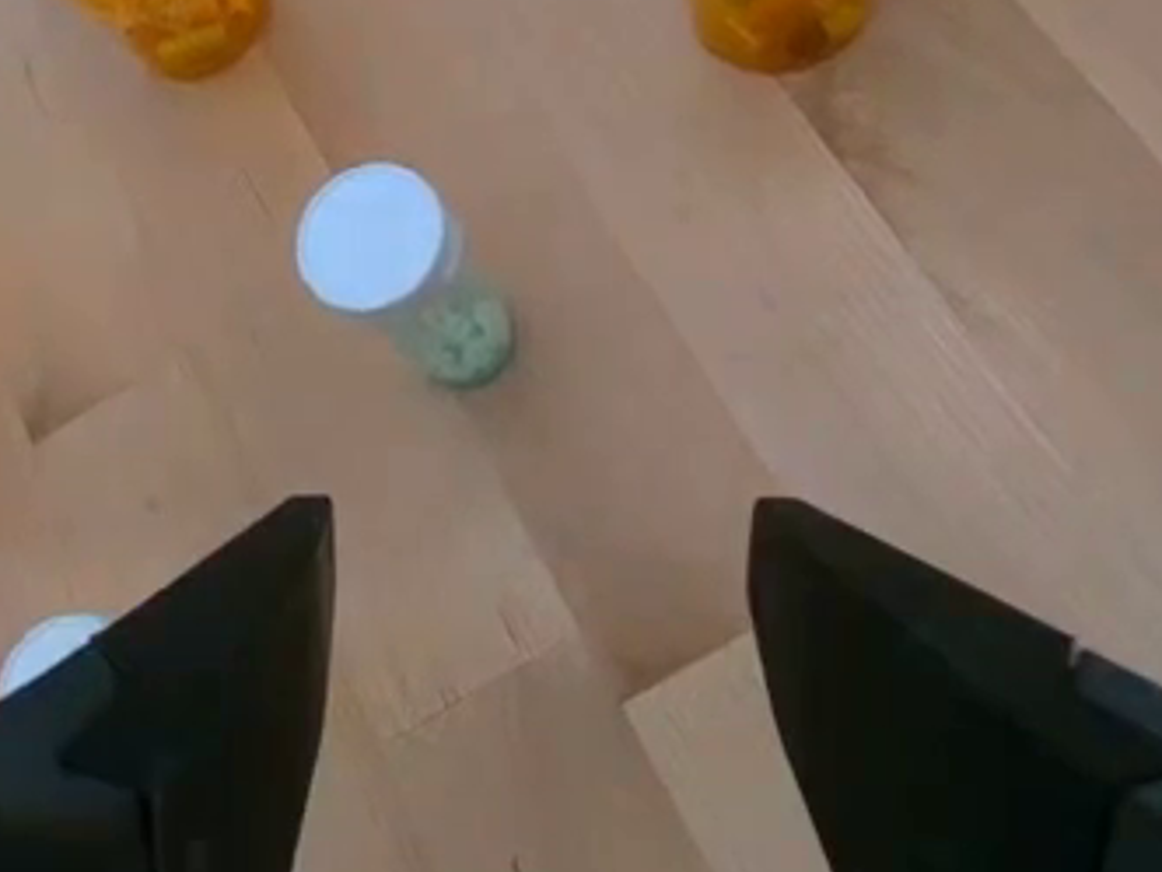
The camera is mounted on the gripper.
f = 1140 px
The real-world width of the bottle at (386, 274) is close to two centimetres.
